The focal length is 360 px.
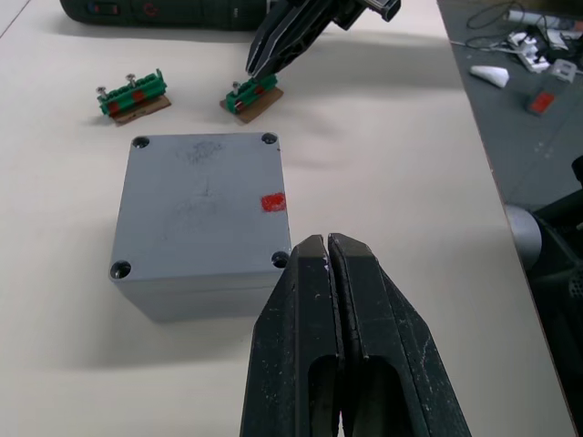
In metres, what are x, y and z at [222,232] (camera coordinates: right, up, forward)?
(-0.028, -0.006, 0.146)

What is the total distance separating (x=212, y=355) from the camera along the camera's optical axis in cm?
16.9

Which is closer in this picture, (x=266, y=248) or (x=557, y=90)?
(x=266, y=248)

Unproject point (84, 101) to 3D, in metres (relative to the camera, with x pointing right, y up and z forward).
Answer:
(-0.151, 0.084, 0.257)

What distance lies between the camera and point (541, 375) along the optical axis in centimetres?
17.7

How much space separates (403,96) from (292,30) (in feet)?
0.349

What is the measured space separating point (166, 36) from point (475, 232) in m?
0.290

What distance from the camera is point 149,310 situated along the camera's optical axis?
0.160 m

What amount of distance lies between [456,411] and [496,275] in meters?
0.179

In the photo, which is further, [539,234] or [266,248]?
[539,234]

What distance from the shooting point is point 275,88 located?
28.0 centimetres

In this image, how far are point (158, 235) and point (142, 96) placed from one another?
15.3cm

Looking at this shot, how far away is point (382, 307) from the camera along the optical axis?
66mm

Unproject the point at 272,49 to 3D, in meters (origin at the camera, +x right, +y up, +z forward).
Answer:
(-0.014, 0.116, 0.245)

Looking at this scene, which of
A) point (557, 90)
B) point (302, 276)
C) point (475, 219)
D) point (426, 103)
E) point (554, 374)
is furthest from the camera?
point (557, 90)

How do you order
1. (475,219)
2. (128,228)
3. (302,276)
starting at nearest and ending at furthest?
(302,276)
(128,228)
(475,219)

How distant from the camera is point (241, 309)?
0.562 feet

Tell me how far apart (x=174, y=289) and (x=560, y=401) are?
189 mm

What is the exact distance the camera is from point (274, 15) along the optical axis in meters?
0.242

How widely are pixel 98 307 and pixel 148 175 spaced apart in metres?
0.074

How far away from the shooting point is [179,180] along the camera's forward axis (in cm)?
15.8

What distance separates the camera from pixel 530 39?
4.458 ft

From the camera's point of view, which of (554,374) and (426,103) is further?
(426,103)
